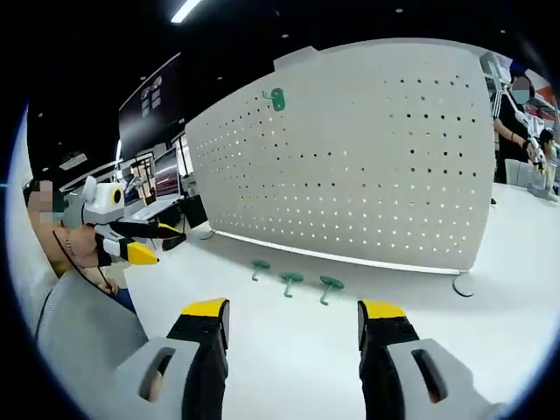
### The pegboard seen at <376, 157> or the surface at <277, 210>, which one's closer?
The pegboard seen at <376, 157>

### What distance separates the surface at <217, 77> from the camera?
2552mm

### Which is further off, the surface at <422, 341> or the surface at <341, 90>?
The surface at <341, 90>

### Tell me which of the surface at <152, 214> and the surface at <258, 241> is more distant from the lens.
The surface at <152, 214>

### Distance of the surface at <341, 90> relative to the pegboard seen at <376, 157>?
115mm

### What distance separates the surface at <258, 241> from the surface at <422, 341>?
455mm

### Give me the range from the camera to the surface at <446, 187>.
193mm

